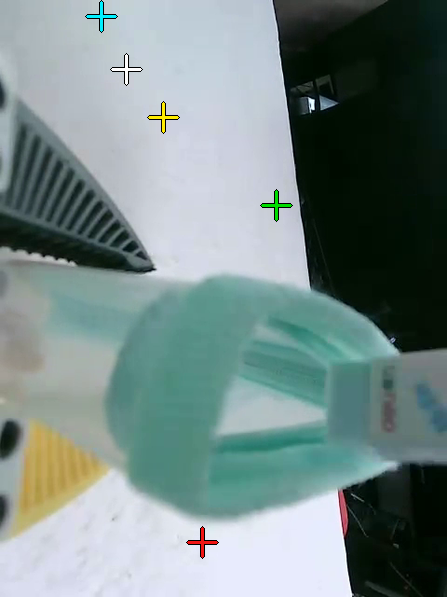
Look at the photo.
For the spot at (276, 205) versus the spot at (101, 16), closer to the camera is the spot at (101, 16).
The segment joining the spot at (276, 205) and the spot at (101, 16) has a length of 0.228 m.
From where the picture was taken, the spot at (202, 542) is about 0.347 m away.
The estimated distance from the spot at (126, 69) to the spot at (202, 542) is 0.370 m.
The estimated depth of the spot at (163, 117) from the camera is 0.329 m.
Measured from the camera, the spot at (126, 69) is 0.302 m away.
